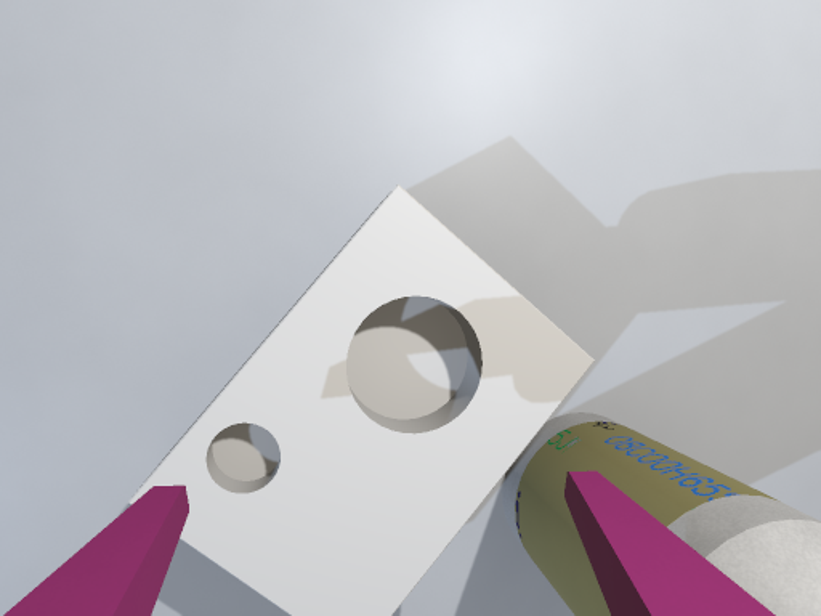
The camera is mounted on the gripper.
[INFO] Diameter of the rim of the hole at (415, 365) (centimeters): 4 cm
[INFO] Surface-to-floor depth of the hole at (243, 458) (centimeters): 1 cm
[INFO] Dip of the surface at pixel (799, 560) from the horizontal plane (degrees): 56°
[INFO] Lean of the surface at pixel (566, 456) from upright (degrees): 0°
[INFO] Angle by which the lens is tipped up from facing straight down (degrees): 10°
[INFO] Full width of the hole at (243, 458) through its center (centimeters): 2 cm
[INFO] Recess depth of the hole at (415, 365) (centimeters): 2 cm
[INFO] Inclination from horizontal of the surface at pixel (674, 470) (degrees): 90°
